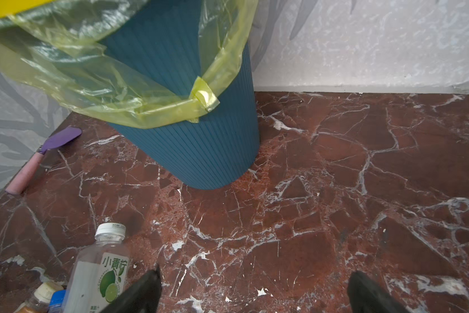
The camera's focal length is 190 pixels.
> If this image were projected onto a see-through screen, is the shorter bottle at 31,310 on the right or left for viewers behind the screen?
A: left B: right
B
> From the camera's view, which side of the gripper, right or left, is opposite the side the shorter bottle at 31,310 is on?
A: left B: right
B
